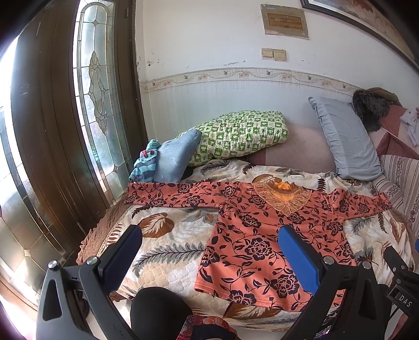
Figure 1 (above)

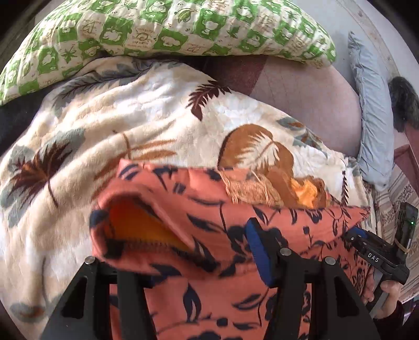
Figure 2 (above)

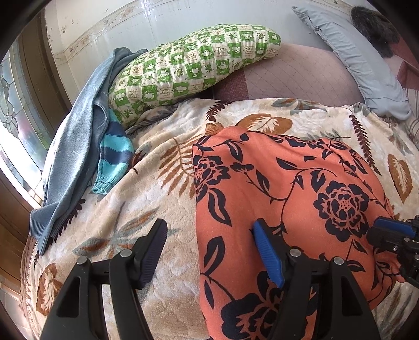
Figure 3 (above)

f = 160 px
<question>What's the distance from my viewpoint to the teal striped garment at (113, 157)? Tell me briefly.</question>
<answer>Close to 12.2 inches.</answer>
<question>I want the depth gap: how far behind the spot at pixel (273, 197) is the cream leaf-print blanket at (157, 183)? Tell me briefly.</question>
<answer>About 4.4 inches.</answer>
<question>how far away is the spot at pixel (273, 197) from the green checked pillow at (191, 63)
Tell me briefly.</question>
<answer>I get 13.9 inches.</answer>
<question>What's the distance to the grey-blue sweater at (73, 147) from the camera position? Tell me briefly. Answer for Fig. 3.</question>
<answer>That's 10.9 inches.</answer>
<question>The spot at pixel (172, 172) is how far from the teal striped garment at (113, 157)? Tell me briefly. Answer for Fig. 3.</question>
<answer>Around 6.4 inches.</answer>
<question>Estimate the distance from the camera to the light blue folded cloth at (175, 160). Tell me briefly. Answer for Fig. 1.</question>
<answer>It's 29.3 inches away.</answer>
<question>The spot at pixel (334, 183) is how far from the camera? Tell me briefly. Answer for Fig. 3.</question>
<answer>Around 5.1 inches.</answer>
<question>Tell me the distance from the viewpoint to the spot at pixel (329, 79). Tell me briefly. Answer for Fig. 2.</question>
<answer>About 10.4 inches from the camera.</answer>
